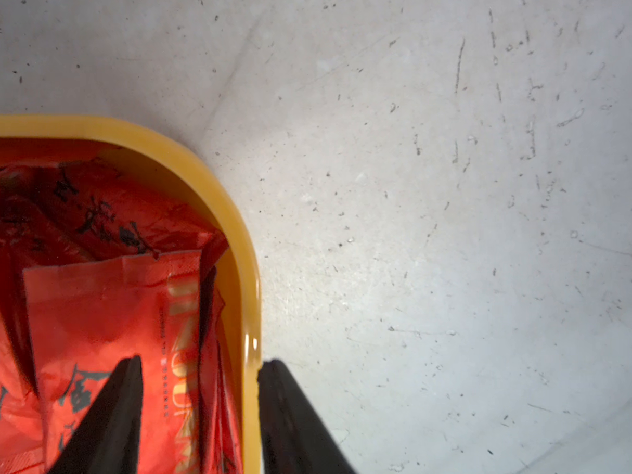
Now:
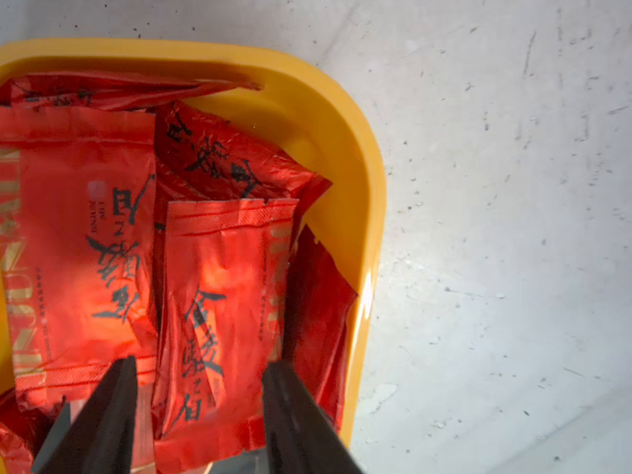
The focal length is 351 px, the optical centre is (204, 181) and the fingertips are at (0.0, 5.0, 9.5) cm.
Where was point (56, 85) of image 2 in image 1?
out of view
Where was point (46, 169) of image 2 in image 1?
out of view
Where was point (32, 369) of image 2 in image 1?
out of view
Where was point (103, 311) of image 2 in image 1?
out of view
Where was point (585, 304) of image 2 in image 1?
[546, 335]
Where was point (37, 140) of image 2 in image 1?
out of view
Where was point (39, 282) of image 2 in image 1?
out of view
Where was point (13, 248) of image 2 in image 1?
out of view
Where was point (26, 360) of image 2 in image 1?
out of view
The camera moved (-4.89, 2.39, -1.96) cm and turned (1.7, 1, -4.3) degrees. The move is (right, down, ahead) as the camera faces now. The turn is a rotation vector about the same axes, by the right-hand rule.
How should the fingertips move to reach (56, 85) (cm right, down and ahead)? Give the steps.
Same point in image 1: out of view, so can't triangulate
Depth by eye: about 12.1 cm
Right of the camera: about -5.1 cm
Down from the camera: about -3.1 cm
From the fingertips = (right, down, depth) - fingertips = (-5.1, -3.1, 12.1) - (0.0, 5.0, 9.5) = (-5.1, -8.1, 2.6) cm
Between the fingers? no
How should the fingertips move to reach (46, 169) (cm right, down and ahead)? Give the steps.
Same point in image 1: out of view, so can't triangulate
Depth by eye: about 11.6 cm
Right of the camera = (x - centre x) * depth / focal length = (46 - 204) * 11.6 / 351 = -5.2 cm
Down from the camera = (y - centre y) * depth / focal length = (169 - 181) * 11.6 / 351 = -0.4 cm
From the fingertips = (right, down, depth) - fingertips = (-5.2, -0.4, 11.6) - (0.0, 5.0, 9.5) = (-5.2, -5.4, 2.1) cm
Between the fingers? no
